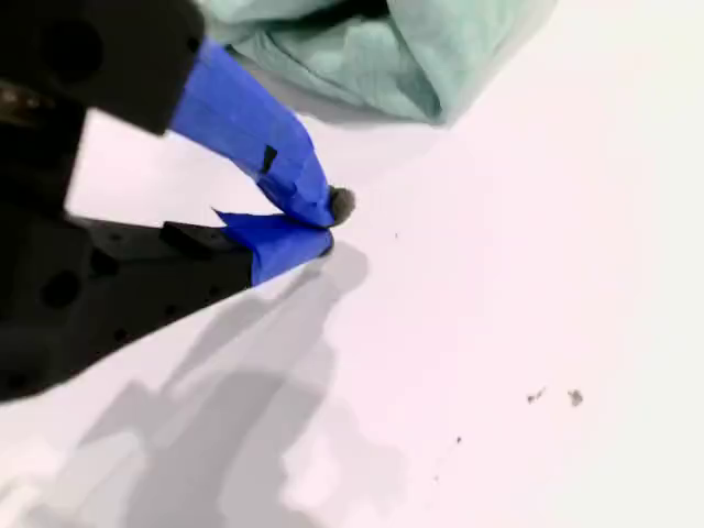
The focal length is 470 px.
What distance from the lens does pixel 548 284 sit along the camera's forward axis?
5.50 inches

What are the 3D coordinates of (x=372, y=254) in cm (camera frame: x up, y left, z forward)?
(0.0, 0.1, 16.4)

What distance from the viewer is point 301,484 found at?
126 mm

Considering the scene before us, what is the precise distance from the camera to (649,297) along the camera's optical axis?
129 mm

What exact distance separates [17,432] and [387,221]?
14.8 centimetres

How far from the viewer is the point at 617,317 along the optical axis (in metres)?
0.128

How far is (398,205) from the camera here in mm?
175

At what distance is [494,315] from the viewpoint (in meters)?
0.137

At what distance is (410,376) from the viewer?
132mm

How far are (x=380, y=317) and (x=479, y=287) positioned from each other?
3.2cm

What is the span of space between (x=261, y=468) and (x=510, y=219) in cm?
11.1

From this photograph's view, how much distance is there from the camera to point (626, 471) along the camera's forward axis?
0.106 meters

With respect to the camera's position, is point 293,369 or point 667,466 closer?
point 667,466

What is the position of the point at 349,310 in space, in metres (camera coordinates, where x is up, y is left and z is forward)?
(-0.020, 0.009, 0.153)

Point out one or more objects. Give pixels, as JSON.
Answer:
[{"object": "t-shirt", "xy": [375, 55]}]

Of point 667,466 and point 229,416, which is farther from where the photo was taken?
point 229,416

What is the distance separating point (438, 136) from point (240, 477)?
0.148m
